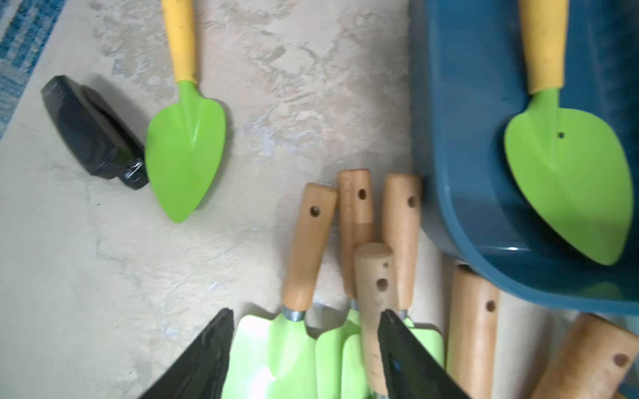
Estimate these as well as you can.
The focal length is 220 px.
- Assuming the yellow handle seen at (542, 14) stays put, should the dark blue bin seen at (482, 223) be carried down or up in the picture to reach it?
- Up.
- Moving forward 300 millimetres, would the gripper's fingertips go farther than the yellow handle seen at (542, 14)? Return a boolean.
- True
- With the gripper camera fixed, should the dark blue bin seen at (482, 223) be shifted right or left to centre it horizontally?
- Left.
- Which side of the frame should the yellow handle seen at (542, 14) be slid toward to align with the gripper?
- Left.
